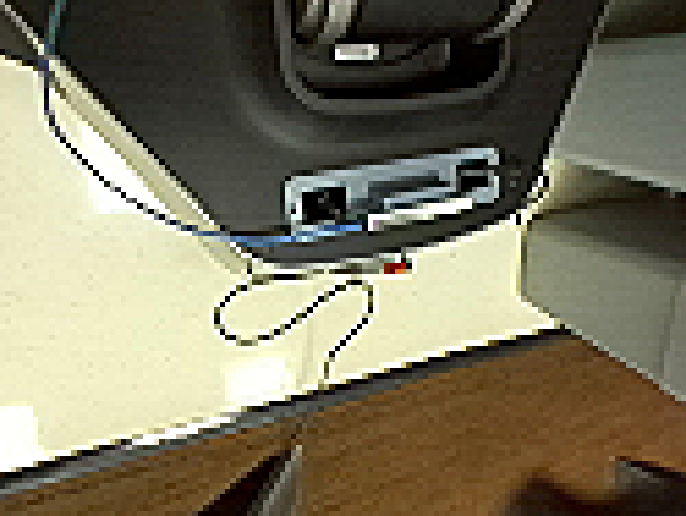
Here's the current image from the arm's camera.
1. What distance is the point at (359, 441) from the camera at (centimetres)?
100.4cm
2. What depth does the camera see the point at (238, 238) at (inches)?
16.0in
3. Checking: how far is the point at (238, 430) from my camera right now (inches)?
35.1in
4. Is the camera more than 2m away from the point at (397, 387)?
no
